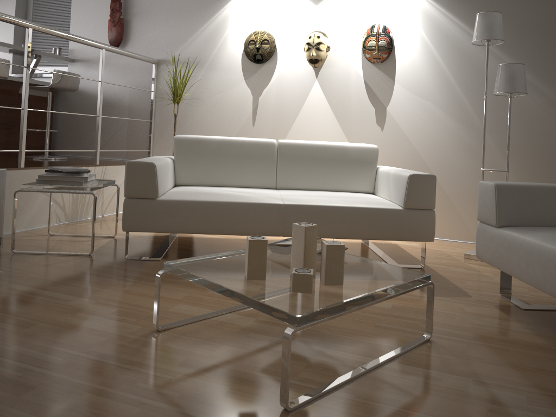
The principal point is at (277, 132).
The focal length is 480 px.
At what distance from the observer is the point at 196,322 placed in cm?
186

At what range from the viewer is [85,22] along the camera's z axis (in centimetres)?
518

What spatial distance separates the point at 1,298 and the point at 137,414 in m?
1.13

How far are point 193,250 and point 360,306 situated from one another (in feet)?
5.83

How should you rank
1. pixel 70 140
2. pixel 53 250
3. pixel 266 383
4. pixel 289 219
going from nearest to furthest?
pixel 266 383
pixel 289 219
pixel 53 250
pixel 70 140

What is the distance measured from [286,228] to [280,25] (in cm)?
228

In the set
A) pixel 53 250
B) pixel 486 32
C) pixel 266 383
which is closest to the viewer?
pixel 266 383

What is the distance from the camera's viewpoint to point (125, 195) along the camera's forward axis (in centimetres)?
261

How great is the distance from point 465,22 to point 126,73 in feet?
10.9

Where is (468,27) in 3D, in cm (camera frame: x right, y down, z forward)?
(152, -84, 379)

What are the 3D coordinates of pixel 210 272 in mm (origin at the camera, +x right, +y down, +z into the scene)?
(-238, 495, 1675)

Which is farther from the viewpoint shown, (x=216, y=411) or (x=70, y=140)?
(x=70, y=140)

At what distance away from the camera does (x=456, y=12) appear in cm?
382

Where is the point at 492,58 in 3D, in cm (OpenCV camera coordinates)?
(168, -58, 372)

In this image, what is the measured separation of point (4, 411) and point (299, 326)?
0.79 metres

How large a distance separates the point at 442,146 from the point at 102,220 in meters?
2.86

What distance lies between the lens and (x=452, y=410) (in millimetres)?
1320

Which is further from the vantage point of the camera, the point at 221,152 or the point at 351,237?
the point at 221,152

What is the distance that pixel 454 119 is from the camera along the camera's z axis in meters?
3.80

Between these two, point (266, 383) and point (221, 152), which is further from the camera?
point (221, 152)

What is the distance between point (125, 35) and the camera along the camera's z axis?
4.99 m

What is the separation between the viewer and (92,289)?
7.22 feet

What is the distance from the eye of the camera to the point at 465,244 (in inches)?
144
